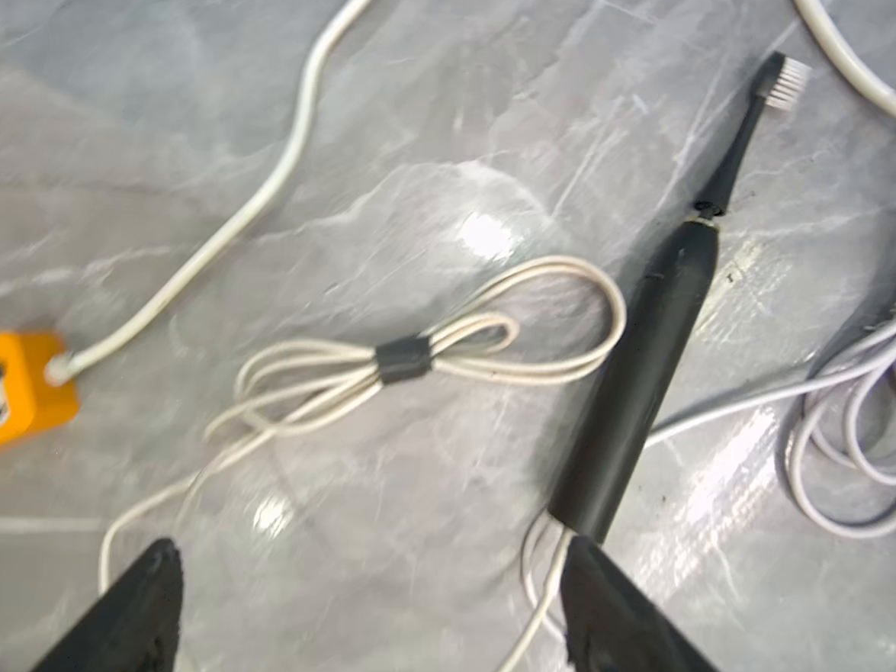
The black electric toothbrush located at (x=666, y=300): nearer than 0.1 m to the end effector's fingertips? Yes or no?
no
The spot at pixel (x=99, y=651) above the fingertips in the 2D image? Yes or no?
no
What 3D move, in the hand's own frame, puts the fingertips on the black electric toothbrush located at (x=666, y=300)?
0.126 m to the right, 0.021 m down, 0.131 m forward
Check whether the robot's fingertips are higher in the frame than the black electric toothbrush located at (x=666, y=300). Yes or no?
no
